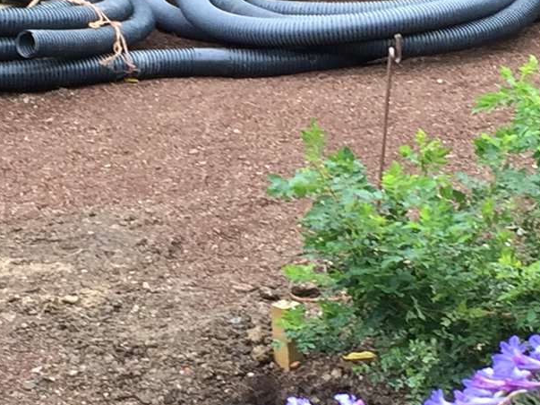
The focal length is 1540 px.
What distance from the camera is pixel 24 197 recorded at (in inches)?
218

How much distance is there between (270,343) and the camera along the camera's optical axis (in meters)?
4.22

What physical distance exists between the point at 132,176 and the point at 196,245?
89 centimetres

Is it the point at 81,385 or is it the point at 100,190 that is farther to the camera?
the point at 100,190

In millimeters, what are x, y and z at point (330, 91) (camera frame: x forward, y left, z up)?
(6871, -266, 492)

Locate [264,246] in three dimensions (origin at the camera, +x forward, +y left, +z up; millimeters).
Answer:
(4924, 18, -142)

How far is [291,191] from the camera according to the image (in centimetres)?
360

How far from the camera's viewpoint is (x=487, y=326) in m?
3.37

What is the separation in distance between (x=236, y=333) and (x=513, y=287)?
120 cm

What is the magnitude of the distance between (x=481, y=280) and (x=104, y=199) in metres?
2.36

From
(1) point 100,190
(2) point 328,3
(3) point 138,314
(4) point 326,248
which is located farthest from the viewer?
(2) point 328,3

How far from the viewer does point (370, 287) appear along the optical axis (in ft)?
11.5

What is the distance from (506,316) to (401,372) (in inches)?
14.3

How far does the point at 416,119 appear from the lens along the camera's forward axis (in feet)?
20.9

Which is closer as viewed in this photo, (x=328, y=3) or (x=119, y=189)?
(x=119, y=189)

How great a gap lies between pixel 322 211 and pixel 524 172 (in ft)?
1.68

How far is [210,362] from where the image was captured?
411cm

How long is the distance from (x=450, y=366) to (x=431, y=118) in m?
3.05

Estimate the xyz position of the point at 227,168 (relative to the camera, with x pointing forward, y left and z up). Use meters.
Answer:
(5.82, 0.16, 0.13)

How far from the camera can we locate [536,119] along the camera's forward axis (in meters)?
3.81

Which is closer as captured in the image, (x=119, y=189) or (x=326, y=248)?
(x=326, y=248)

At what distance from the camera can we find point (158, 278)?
4672 mm

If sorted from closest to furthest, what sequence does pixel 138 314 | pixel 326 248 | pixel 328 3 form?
pixel 326 248 → pixel 138 314 → pixel 328 3
